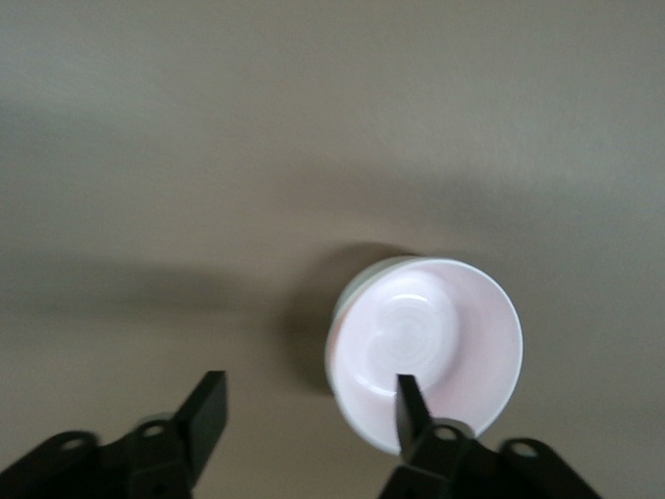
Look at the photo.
On which side, left or right, of the fingers is the white bowl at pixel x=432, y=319?
right
how far ahead of the gripper tips is the white bowl along its axis
(Unit: millimeters) Leave out the unit.
104
